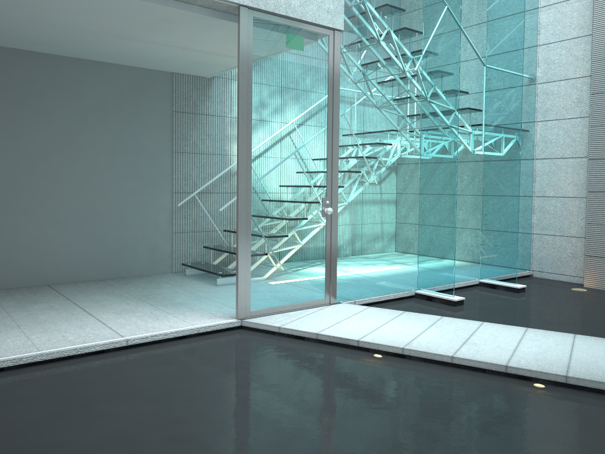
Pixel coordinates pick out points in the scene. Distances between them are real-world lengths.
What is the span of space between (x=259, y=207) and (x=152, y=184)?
1.99 meters

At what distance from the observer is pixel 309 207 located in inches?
149

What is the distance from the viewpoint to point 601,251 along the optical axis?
16.3 ft

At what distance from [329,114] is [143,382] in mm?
2262

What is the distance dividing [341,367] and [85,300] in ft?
7.38

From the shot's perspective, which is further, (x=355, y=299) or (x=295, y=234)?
(x=355, y=299)

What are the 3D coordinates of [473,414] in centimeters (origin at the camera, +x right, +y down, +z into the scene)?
(72, 86, 219)

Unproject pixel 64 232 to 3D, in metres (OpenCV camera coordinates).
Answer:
(-2.11, 0.21, 4.64)

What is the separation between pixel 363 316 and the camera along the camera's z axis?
359 cm

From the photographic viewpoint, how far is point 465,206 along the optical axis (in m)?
4.94

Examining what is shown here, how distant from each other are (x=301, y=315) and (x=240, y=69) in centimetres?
169

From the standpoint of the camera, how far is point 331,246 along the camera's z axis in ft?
12.9

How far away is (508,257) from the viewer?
4.90 meters

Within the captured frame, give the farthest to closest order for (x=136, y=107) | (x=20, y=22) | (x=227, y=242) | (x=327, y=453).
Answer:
(x=227, y=242) > (x=136, y=107) > (x=20, y=22) > (x=327, y=453)

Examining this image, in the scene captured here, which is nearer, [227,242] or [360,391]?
[360,391]

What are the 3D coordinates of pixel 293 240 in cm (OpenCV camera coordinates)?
(-7, 23, 372)

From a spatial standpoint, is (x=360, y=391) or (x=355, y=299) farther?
(x=355, y=299)

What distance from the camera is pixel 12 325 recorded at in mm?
3258

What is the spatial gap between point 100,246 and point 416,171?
116 inches

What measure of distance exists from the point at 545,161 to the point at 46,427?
521 centimetres

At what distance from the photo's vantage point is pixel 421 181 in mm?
4504

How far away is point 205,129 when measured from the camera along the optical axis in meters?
5.43

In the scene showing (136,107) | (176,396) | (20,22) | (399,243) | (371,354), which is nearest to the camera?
(176,396)
